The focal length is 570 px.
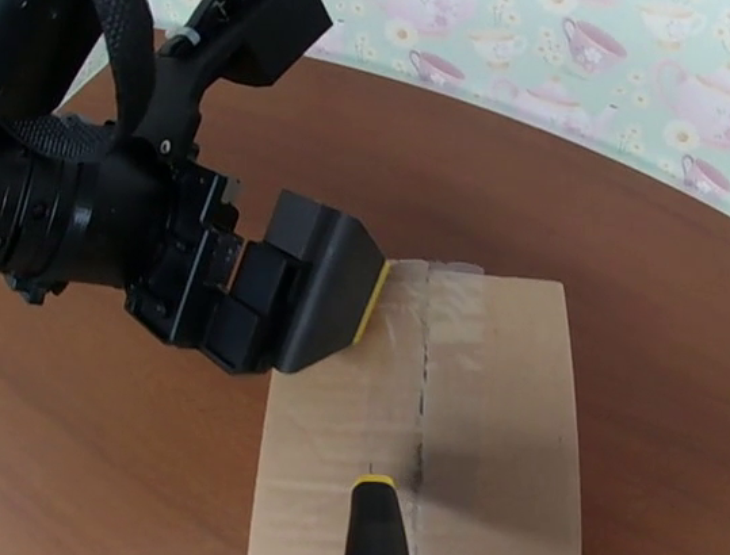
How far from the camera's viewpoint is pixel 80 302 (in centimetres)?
46.1

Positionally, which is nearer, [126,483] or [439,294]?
[439,294]

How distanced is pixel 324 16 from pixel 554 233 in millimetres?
329

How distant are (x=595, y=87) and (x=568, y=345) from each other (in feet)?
1.294

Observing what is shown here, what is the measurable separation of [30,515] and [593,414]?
1.454ft

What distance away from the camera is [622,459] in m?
0.369

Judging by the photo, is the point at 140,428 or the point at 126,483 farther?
the point at 140,428

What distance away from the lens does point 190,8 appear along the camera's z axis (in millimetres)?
705

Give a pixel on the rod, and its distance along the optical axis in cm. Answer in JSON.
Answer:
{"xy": [378, 544], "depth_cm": 9.3}

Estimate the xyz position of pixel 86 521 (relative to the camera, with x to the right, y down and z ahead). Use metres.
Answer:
(-0.211, 0.176, 0.356)

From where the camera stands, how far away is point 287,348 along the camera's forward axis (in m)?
0.198

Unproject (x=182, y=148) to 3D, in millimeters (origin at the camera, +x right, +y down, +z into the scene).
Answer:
(-63, -45, 187)

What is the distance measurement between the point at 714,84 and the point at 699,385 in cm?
28.4

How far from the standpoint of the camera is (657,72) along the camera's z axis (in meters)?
0.470

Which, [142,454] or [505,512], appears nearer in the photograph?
[505,512]

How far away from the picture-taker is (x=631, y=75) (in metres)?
0.489

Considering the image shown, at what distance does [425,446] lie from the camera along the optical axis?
0.218 meters

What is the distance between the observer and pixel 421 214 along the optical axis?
0.496 meters
